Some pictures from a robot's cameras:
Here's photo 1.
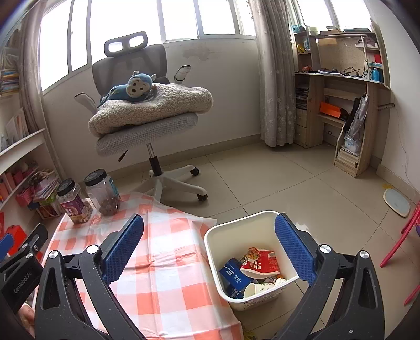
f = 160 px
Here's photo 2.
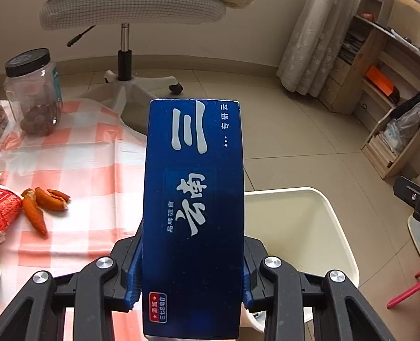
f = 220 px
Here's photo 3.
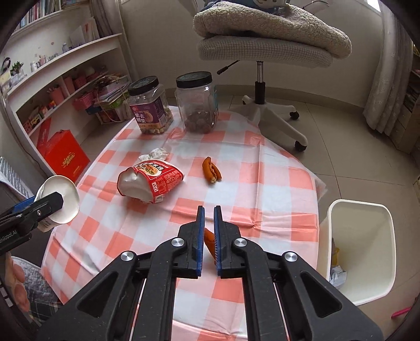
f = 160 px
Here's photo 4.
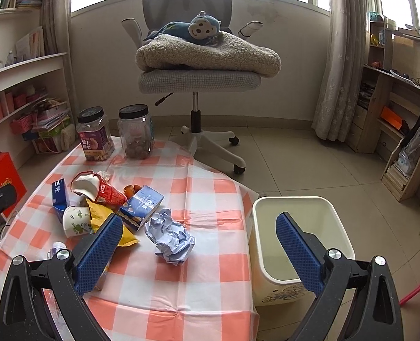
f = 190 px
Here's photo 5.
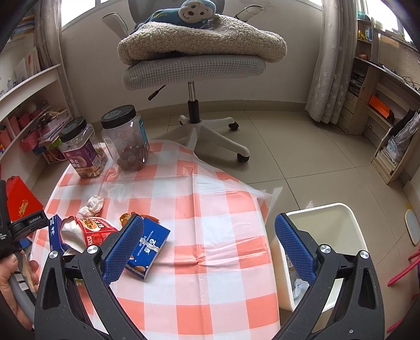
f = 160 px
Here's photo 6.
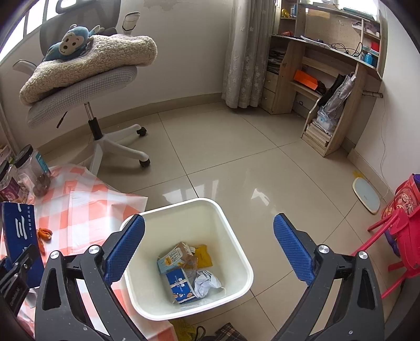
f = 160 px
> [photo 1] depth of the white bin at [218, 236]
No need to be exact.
Close to 427 millimetres.
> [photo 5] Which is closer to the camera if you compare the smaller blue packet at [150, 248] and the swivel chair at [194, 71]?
The smaller blue packet, I think.
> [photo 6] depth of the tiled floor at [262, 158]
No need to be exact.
I'd estimate 882 millimetres.
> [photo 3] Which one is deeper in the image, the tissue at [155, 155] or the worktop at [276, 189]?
The tissue sits farther back.
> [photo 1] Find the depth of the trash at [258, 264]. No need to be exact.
436 millimetres from the camera.
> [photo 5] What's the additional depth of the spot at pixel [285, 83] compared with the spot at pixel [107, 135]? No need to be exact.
Close to 772 millimetres.
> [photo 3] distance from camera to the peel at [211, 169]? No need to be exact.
Approximately 335 millimetres.
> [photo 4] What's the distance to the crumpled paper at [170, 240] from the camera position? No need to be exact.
I'd say 282 millimetres.
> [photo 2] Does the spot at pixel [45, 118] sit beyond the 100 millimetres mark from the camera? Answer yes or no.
yes
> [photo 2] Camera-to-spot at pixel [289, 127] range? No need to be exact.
Somewhere near 1056 millimetres.
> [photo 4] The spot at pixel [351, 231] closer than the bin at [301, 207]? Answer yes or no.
no
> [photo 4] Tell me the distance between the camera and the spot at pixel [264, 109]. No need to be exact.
I'd estimate 1418 millimetres.
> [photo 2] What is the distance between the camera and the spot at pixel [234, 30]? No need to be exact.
1133 millimetres, roughly.
